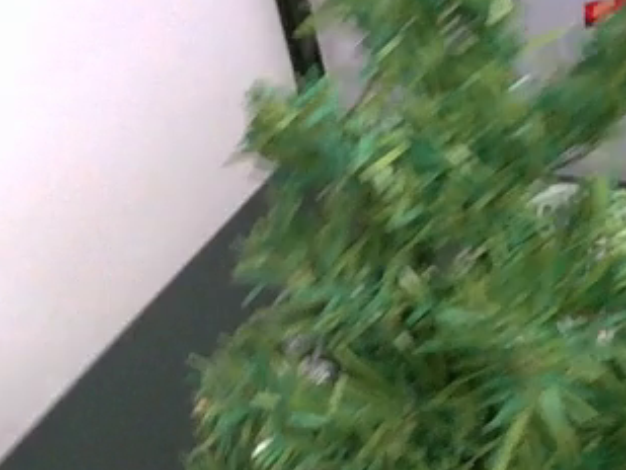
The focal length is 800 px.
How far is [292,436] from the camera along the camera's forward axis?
21.2cm

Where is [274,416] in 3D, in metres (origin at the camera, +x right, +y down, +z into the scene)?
(-0.011, 0.050, 0.215)

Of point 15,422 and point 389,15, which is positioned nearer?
point 389,15

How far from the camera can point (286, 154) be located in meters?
0.185

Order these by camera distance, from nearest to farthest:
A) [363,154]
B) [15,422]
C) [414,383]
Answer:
1. [363,154]
2. [414,383]
3. [15,422]

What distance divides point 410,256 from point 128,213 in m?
0.647

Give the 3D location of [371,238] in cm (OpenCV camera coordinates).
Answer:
(1.4, 0.1, 19.4)

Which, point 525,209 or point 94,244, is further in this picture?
point 94,244

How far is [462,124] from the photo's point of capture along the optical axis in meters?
0.186

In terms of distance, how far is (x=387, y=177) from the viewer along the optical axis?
183 mm

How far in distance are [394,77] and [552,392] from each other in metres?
0.078

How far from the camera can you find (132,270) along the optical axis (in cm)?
82.3

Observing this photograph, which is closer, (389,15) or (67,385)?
(389,15)

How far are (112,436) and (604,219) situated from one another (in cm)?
57.2

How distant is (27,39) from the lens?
26.86 inches

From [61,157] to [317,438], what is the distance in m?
0.581

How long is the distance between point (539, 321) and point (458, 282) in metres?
0.022

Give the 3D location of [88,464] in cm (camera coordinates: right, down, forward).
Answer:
(-19.6, 20.0, 66.9)

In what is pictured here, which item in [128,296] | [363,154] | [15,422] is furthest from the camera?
[128,296]

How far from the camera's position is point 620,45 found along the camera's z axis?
17.0 centimetres

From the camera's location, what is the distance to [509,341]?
0.176 meters

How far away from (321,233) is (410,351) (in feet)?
0.120

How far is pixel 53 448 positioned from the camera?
692 millimetres
